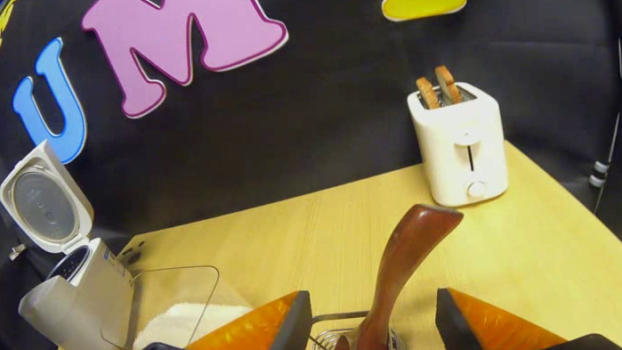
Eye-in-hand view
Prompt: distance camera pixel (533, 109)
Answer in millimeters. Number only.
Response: 428

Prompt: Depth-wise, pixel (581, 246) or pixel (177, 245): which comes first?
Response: pixel (581, 246)

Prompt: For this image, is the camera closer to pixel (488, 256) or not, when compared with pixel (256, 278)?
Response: yes

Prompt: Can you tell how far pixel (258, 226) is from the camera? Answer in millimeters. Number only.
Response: 595

